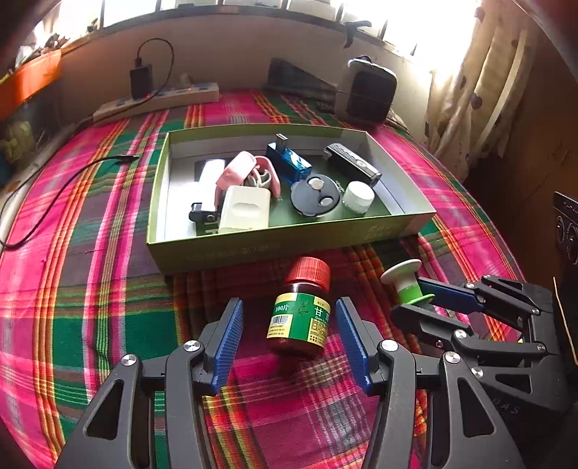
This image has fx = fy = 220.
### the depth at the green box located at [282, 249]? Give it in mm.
I'd estimate 148 mm.

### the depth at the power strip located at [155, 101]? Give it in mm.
I'd estimate 284 mm.

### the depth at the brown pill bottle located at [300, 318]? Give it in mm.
I'd estimate 105 mm.

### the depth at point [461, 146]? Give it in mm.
I'd estimate 455 mm.

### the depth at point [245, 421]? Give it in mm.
I'd estimate 92 mm.

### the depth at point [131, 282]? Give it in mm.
I'd estimate 124 mm.

